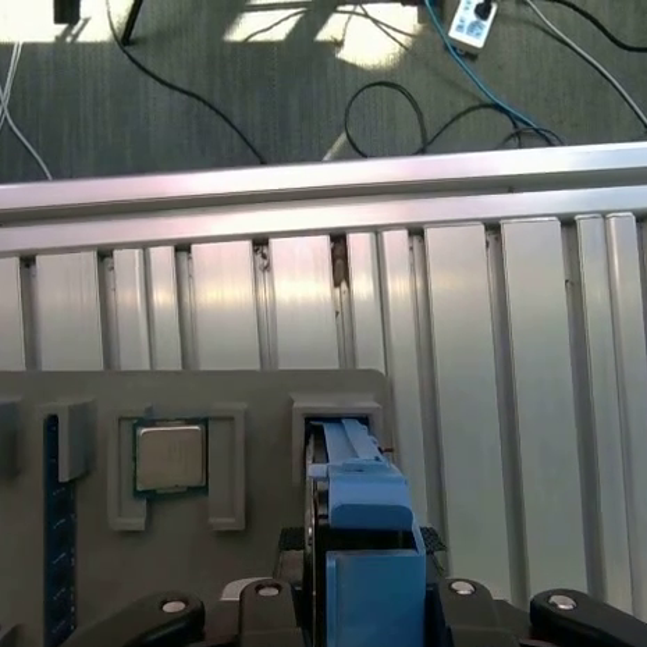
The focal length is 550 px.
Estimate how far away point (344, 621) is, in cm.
11.8
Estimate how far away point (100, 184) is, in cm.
28.1
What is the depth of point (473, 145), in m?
1.141
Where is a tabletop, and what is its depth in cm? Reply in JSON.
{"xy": [546, 419], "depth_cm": 28.4}
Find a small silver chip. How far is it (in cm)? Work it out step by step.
Pixel: (171, 458)
Edge pixels: (135, 457), (205, 457)
Size in the image = 205 − 135 = 70 px
Real size ≈ 3.3 cm
Distance = focal length × real size ÷ size in the image = 550 × 3.3 ÷ 70 = 25.9 cm
